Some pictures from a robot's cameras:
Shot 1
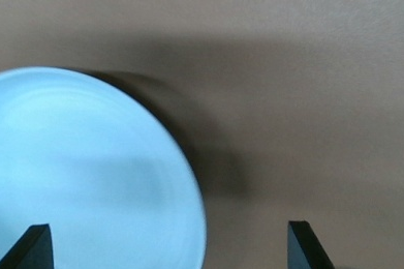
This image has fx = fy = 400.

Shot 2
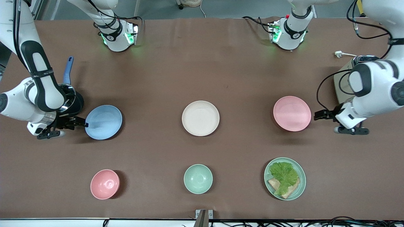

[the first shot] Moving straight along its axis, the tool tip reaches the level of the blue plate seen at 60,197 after 0.12 m.
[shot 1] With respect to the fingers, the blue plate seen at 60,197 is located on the left.
